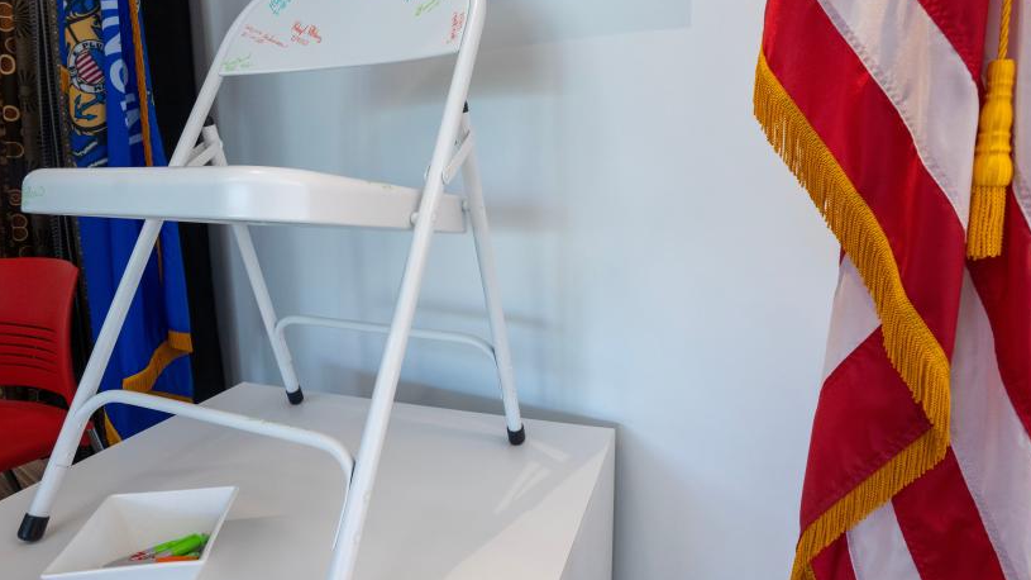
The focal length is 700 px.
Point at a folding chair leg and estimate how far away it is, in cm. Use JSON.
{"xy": [375, 424], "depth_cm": 67.5}
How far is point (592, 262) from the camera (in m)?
1.054
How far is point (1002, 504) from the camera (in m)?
0.651
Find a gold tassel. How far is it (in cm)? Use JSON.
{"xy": [993, 162], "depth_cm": 61.0}
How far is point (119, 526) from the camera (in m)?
0.766
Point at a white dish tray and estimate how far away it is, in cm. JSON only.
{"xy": [139, 535], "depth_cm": 77.8}
